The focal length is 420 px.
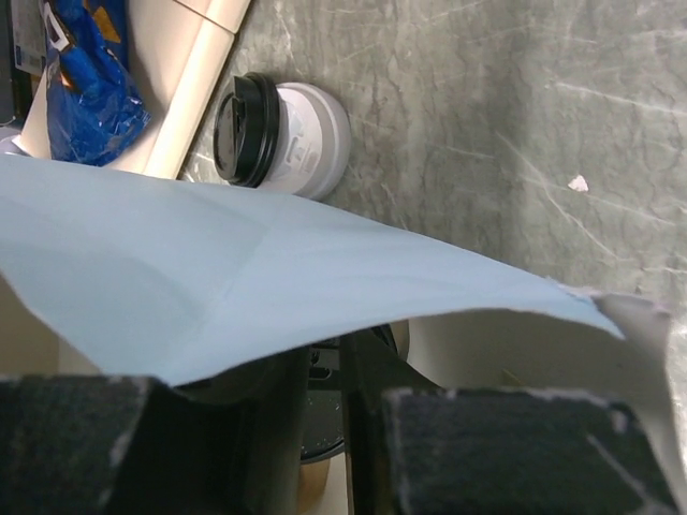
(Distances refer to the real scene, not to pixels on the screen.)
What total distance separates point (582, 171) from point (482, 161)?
55 millimetres

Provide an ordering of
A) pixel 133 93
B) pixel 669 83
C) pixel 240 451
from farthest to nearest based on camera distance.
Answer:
pixel 133 93
pixel 669 83
pixel 240 451

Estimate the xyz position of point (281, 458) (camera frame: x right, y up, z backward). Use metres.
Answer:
(-0.012, -0.040, -0.084)

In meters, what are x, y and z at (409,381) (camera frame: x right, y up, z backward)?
(0.013, -0.023, -0.080)

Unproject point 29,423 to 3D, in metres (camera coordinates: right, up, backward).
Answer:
(-0.024, -0.013, -0.032)

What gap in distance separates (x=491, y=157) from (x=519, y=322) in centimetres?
10.1

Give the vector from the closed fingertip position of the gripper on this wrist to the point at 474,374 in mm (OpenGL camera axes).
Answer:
(90, -55, -115)

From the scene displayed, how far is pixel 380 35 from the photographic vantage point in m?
0.289

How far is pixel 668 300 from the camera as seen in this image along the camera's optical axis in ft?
0.696

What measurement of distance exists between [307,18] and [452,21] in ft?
0.384

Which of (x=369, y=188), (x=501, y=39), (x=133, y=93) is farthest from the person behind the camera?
(x=133, y=93)

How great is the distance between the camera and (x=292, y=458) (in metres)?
0.101

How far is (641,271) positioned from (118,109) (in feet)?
1.266

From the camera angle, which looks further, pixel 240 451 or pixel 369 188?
pixel 369 188

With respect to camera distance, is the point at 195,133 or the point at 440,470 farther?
the point at 195,133

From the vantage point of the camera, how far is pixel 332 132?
293 millimetres

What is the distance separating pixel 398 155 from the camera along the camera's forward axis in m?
0.285

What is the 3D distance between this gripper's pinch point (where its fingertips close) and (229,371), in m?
0.067

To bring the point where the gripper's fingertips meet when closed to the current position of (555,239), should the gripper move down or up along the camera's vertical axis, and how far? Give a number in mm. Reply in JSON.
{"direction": "up", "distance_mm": 29}

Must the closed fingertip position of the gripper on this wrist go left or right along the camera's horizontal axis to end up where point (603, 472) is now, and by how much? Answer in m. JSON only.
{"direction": "right", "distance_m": 0.025}

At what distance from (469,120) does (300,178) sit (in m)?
0.121

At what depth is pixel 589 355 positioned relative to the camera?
0.759ft

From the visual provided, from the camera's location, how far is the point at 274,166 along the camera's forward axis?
308mm

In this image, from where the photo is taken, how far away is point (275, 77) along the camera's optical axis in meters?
0.338

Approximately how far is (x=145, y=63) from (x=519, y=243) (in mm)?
354

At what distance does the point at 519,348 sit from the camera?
0.249 m

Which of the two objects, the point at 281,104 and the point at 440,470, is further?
the point at 281,104
